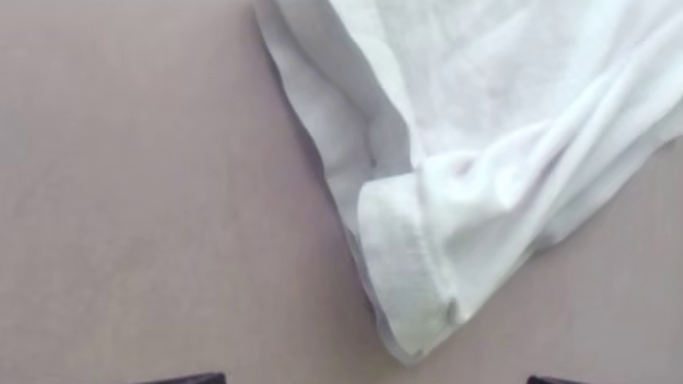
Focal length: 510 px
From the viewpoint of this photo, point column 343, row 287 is 19.1 cm away.
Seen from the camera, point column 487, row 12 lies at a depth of 21.5 cm.
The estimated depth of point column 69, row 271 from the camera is 13.6 cm.
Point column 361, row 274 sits 19.4 cm from the camera.
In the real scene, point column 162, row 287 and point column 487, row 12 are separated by 17.7 cm, point to point.
